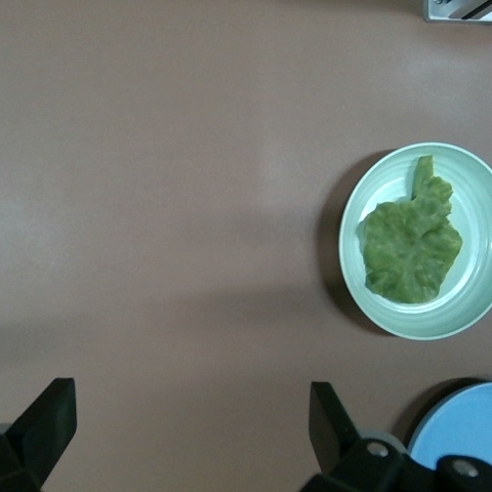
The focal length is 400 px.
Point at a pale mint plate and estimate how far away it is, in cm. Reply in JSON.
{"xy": [483, 215], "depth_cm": 41.6}
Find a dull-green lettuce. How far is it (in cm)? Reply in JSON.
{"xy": [412, 243], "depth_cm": 40.3}
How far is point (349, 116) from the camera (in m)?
0.400
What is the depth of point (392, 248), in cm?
40.1
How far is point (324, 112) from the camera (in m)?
0.396
